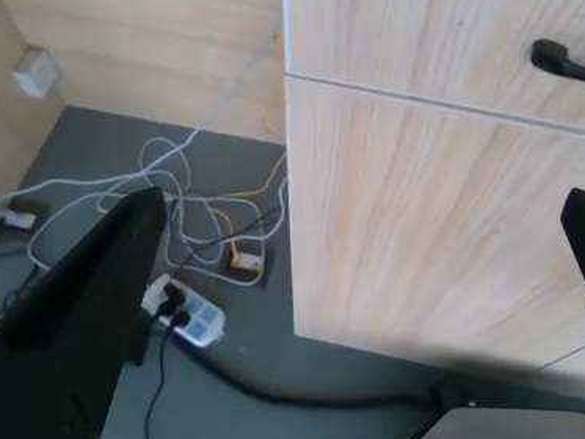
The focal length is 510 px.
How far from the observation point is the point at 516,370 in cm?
85.2

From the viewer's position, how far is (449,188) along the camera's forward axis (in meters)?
0.444

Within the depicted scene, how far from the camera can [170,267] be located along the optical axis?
103.5cm

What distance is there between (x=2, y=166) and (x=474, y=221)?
948mm

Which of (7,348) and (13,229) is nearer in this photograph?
(7,348)

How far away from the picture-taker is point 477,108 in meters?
0.353

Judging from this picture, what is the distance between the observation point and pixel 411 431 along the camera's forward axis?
91.0 cm

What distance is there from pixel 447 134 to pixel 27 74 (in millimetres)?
940

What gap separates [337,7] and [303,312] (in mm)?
572

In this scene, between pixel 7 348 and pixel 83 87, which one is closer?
pixel 7 348

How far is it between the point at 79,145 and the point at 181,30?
1.255 ft

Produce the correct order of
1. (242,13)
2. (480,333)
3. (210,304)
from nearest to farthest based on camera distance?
(480,333)
(242,13)
(210,304)

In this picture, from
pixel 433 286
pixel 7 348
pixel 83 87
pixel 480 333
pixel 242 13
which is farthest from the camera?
pixel 83 87

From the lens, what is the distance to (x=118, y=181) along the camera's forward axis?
112.1cm

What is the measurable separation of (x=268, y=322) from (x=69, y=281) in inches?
36.03

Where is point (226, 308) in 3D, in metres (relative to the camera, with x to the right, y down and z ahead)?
(-0.122, 0.169, 1.005)

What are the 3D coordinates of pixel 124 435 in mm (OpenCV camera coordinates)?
(-283, 368, 907)

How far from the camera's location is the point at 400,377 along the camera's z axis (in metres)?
0.946

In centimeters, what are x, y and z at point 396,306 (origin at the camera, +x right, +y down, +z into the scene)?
(14.6, 12.1, 71.4)

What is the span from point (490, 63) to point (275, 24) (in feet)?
2.065

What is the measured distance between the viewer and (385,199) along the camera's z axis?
483 millimetres

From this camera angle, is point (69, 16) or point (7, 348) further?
point (69, 16)

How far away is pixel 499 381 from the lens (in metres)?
0.928
